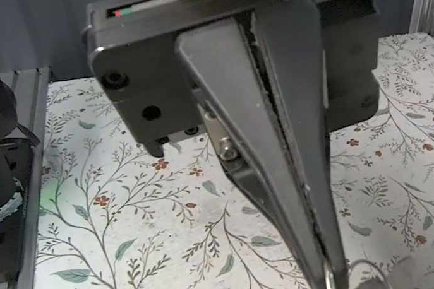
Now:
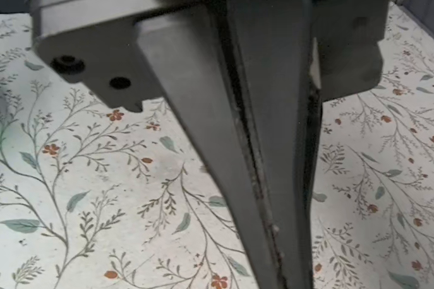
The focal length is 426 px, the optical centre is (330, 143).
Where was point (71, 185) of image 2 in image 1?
[119, 234]
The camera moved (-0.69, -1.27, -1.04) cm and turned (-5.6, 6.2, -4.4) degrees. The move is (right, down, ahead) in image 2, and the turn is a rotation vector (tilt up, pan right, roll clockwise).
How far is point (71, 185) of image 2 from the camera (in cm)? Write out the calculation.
Match in image 1: (119, 234)
Lens distortion: small, but non-square pixels can throw off triangulation
Depth by eye ≈ 42.5 cm
